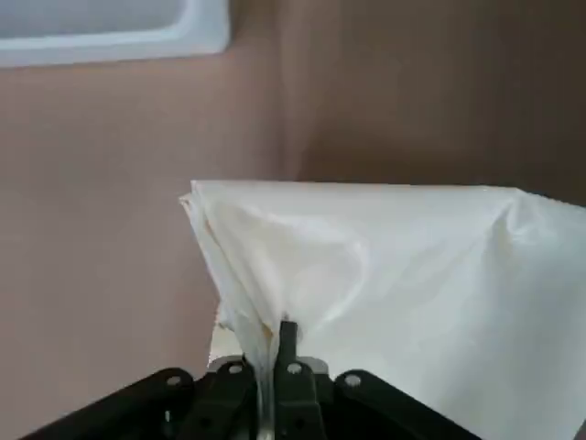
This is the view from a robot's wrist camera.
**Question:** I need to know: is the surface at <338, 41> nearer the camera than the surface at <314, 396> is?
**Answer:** no

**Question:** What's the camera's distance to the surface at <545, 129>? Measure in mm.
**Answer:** 239 mm

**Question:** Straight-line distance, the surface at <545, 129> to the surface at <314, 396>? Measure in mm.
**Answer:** 247 mm

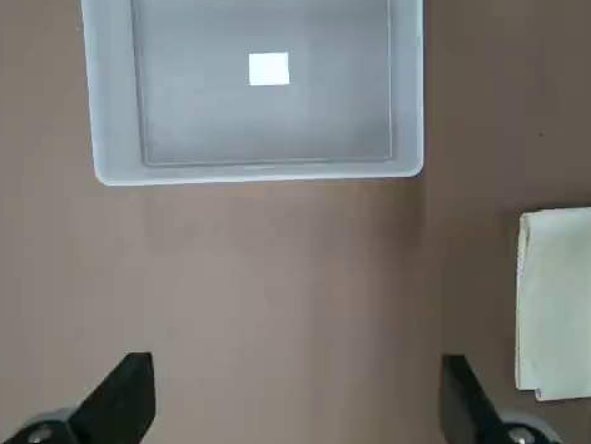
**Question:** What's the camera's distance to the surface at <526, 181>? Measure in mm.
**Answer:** 565 mm

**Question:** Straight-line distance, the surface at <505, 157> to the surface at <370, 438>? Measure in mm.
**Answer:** 389 mm

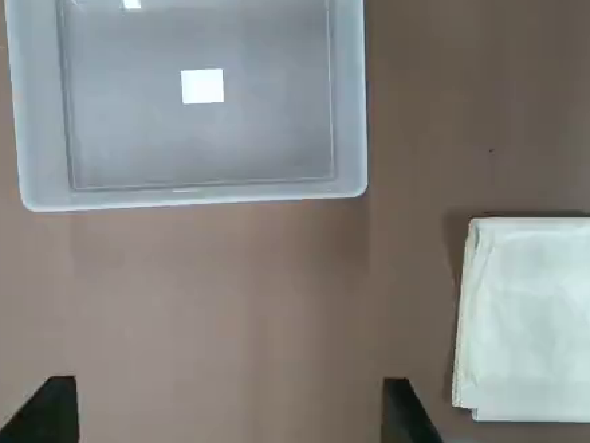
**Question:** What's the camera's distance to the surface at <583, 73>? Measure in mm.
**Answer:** 598 mm

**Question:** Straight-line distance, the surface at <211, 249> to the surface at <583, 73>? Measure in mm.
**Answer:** 462 mm

